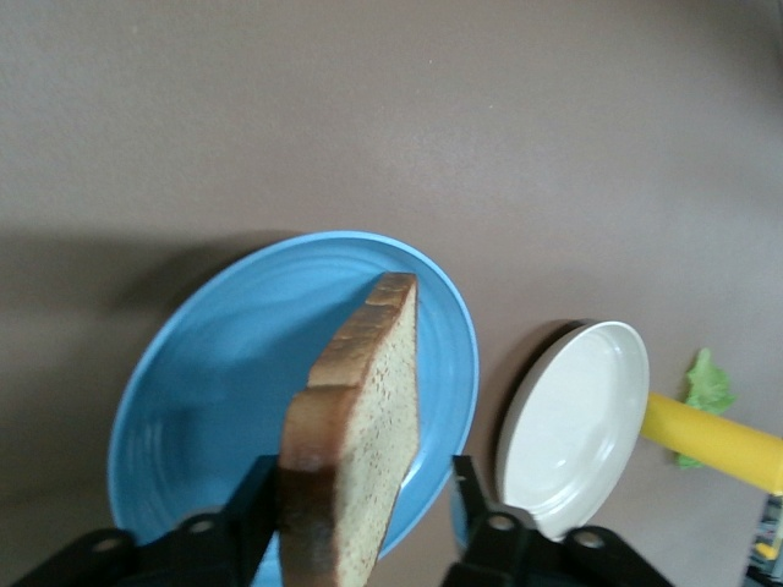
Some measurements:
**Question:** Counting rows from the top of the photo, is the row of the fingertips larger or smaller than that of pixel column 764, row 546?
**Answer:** smaller

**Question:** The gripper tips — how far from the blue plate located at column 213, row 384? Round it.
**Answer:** 10cm

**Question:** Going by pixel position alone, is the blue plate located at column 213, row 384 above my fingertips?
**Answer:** yes

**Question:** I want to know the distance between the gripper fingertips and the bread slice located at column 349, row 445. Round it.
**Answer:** 3cm

